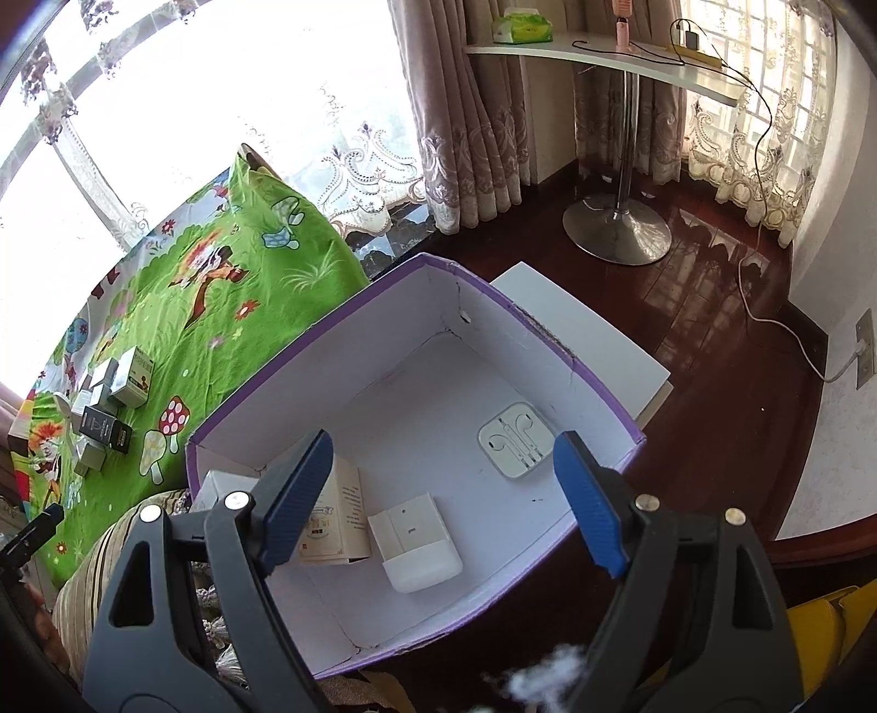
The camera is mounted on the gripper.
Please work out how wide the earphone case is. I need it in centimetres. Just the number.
6.0

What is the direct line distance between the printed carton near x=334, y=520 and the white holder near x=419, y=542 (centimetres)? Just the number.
7.4

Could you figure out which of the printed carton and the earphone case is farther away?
earphone case

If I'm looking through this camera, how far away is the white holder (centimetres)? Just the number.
25.3

